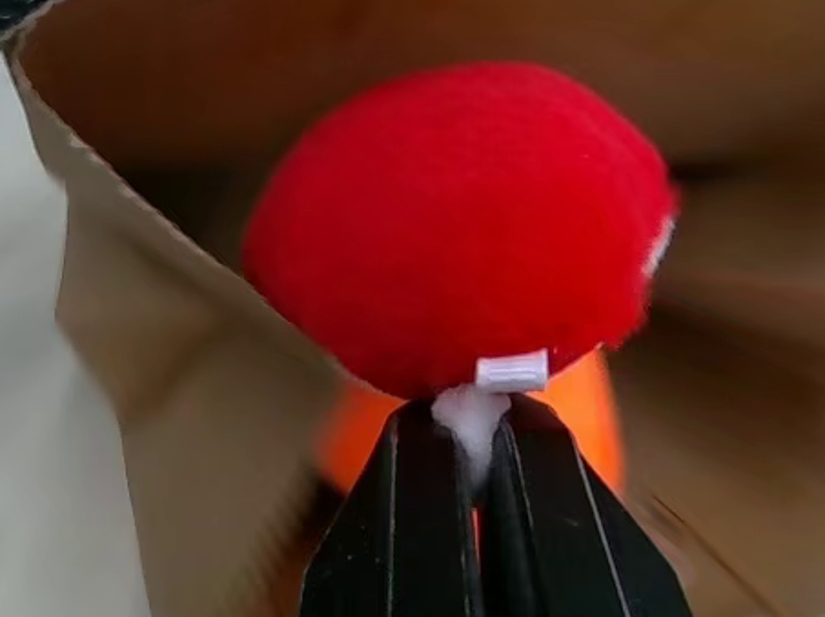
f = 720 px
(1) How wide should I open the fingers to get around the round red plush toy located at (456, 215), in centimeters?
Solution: 4.9 cm
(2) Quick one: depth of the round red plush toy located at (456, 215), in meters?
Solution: 0.083 m
